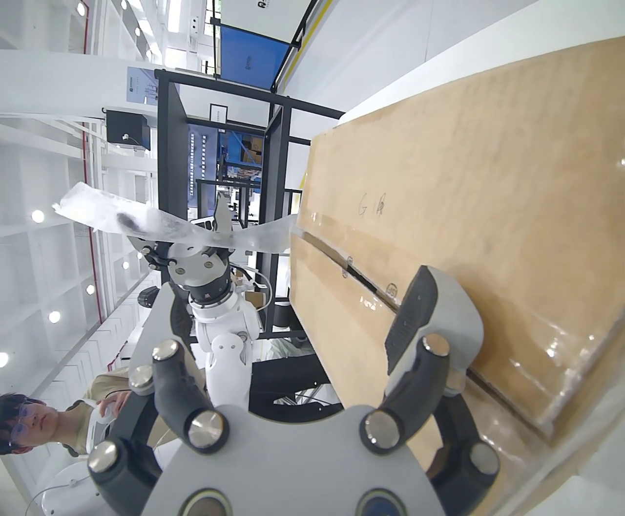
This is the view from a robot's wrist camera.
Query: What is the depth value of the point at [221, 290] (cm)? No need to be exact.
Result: about 35 centimeters
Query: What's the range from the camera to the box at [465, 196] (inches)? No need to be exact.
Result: about 4 inches
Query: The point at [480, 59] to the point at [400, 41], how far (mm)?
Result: about 1315 millimeters
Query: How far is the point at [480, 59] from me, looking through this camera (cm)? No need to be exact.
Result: about 24 centimeters
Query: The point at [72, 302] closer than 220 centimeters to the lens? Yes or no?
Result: no
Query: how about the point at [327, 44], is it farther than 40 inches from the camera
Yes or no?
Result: yes
